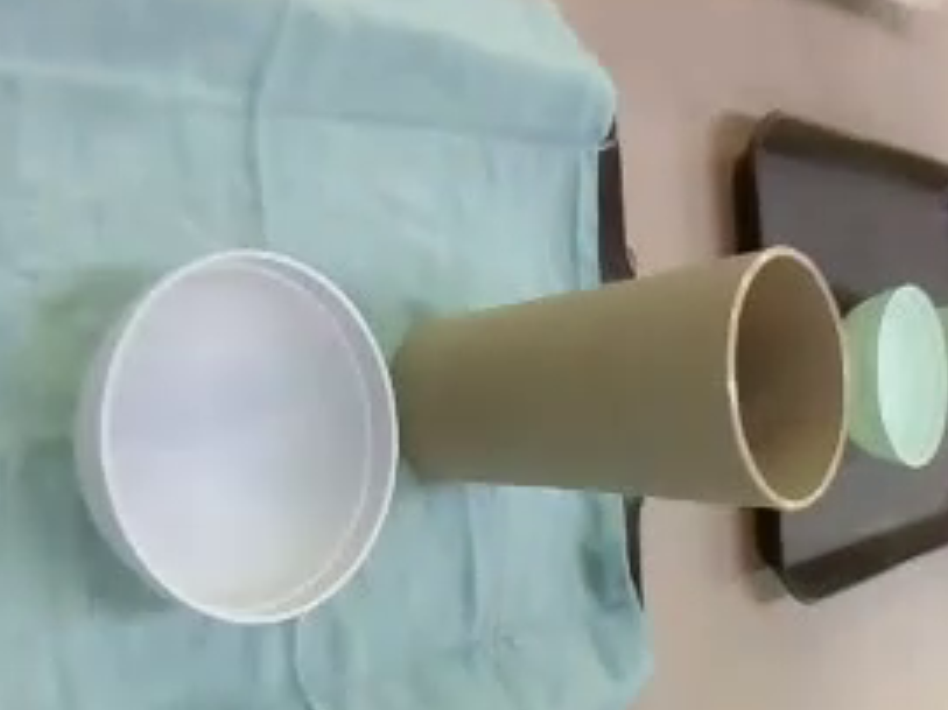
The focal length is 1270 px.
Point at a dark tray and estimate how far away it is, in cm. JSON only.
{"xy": [879, 215], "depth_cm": 88.9}
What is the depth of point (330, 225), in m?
0.490
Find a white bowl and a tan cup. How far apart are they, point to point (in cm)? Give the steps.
White bowl: pixel (236, 424), depth ≈ 43.0 cm
Tan cup: pixel (687, 382), depth ≈ 39.3 cm
Difference in the image plane ≈ 15.1 cm
Depth difference = 43.0 - 39.3 = 3.7 cm
Distance = √(difference in the image plane² + depth difference²) = √(15.1² + 3.7²) = 15.5 cm
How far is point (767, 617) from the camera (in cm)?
79.5
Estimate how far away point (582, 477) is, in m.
0.451
